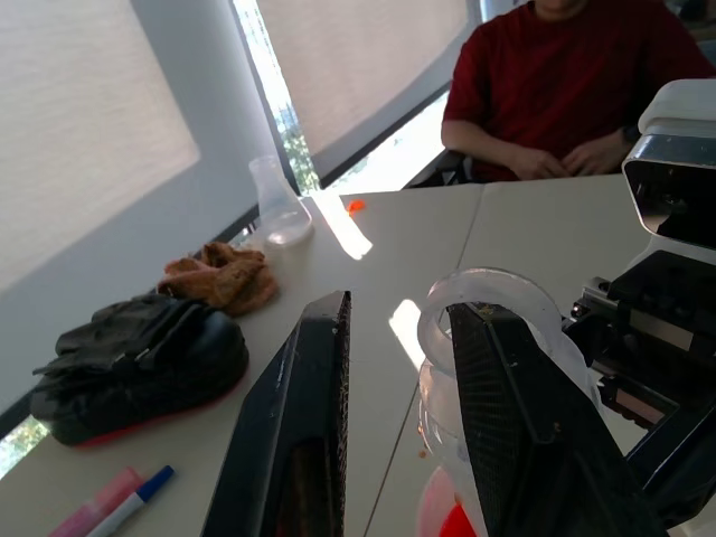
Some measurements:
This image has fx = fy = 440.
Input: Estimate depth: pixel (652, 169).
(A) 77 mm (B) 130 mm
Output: B
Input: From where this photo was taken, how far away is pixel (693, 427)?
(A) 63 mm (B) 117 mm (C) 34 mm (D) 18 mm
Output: B
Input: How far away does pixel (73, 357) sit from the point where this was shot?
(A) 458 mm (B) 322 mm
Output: A
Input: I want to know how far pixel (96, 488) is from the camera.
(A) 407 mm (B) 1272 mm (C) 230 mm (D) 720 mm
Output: A
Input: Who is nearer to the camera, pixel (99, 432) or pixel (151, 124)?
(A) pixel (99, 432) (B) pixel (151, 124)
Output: A
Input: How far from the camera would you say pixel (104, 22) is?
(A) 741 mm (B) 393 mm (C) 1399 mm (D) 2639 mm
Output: A
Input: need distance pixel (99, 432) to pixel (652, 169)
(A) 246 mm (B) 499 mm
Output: B
